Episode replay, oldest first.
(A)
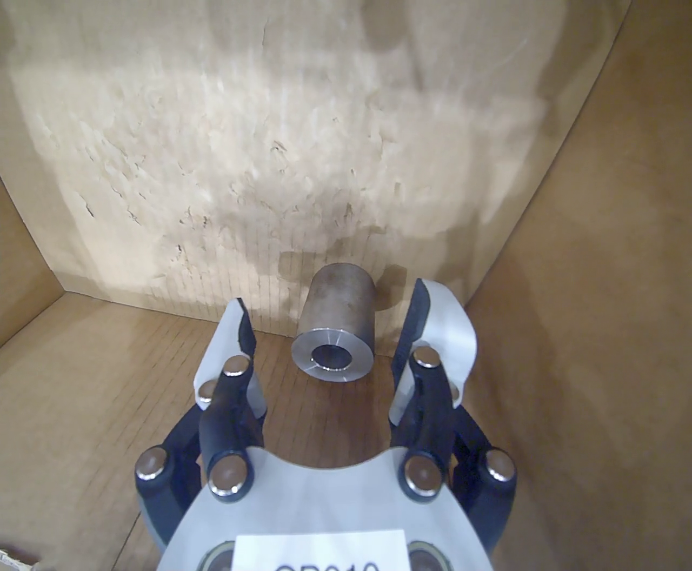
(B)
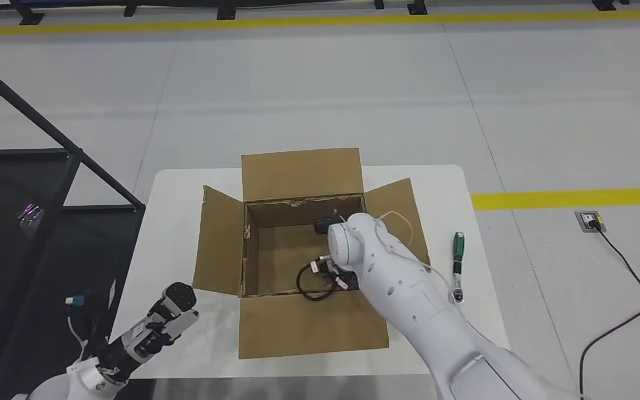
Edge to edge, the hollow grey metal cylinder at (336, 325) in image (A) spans 3.7 centimetres.
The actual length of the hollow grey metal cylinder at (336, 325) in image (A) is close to 6.4 centimetres.
